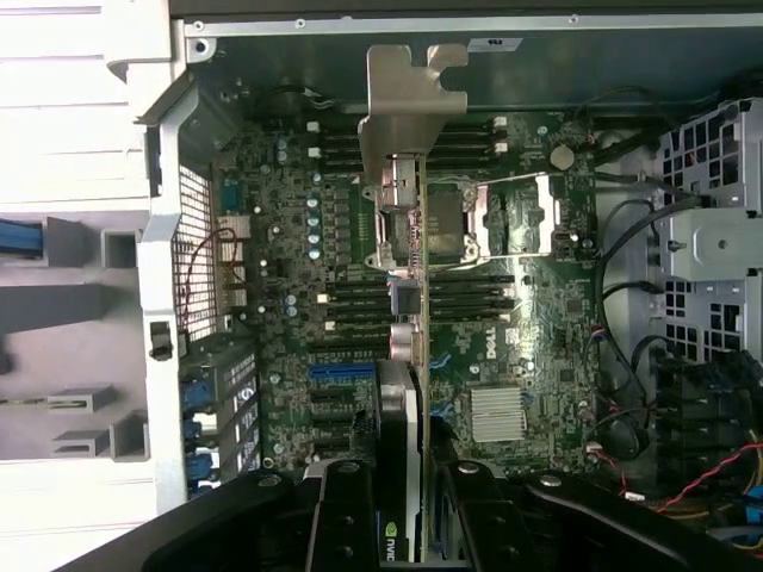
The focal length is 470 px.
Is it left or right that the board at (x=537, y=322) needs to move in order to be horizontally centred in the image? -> left
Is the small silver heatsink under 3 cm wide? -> No
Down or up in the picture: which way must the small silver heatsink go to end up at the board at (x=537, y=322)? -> up
